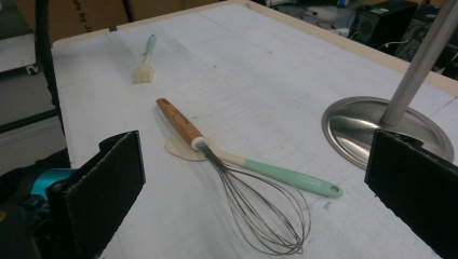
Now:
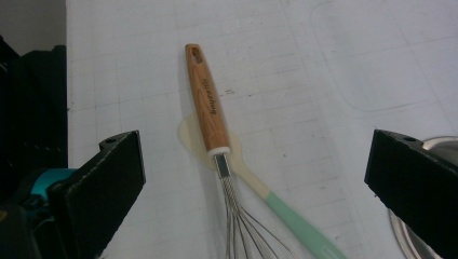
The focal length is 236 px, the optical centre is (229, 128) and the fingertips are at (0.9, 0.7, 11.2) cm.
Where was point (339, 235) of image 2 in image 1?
[308, 170]
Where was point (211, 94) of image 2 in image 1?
[182, 115]
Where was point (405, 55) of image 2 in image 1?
[297, 72]
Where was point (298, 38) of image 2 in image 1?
[229, 81]
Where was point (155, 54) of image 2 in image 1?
[134, 113]
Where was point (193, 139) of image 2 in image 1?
[178, 146]
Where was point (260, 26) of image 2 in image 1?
[203, 82]
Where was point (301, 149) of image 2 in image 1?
[257, 132]
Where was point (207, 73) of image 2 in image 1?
[176, 109]
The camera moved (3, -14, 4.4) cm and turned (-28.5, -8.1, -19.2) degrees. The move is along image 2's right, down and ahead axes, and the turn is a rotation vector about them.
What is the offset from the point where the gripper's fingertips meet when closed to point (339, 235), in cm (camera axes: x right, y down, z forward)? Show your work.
In image 1: (308, 170)
Lens distortion: small
Corrected for the turn = (308, 170) rotated by (28.5, 8.1, 19.2) degrees = (349, 83)
Shift in y = 83 - 235 = -152 px
Pixels from centre = 83 - 128 = -45 px
Depth = (focal length * move down - pixels from centre * move ahead) / shift = (236 * (-14) - (-45) * 4.4) / (-152) = (-3304 - (-198)) / (-152) = -3106 / (-152) = 20.4 cm
Right of the camera: about 9.7 cm
Down from the camera: about 9.4 cm
From the fingertips = (right, down, depth) - fingertips = (9.7, 9.4, 20.4) - (0.9, 0.7, 11.2) = (8.8, 8.7, 9.2) cm
If I closed now, would that point be between the fingertips? no
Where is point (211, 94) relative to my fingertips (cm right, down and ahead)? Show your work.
In image 1: (182, 115)
Lens distortion: small
Corrected for the turn = (182, 115) rotated by (28.5, 8.1, 19.2) degrees = (241, -26)
Shift in y = -26 - 94 = -120 px
Pixels from centre = -26 - 128 = -154 px
Depth = (focal length * move down - pixels from centre * move ahead) / shift = (236 * (-14) - (-154) * 4.4) / (-120) = (-3304 - (-677.6)) / (-120) = -2626.4 / (-120) = 21.9 cm
Right of the camera = (x - centre x) * depth / focal length = (211 - 229) * 21.9 / 236 = -1.7 cm
Down from the camera = (y - centre y) * depth / focal length = (94 - 128) * 21.9 / 236 = -3.2 cm
From the fingertips = (right, down, depth) - fingertips = (-1.7, -3.2, 21.9) - (0.9, 0.7, 11.2) = (-2.6, -3.9, 10.7) cm
If I closed now, would that point be between the fingertips? no
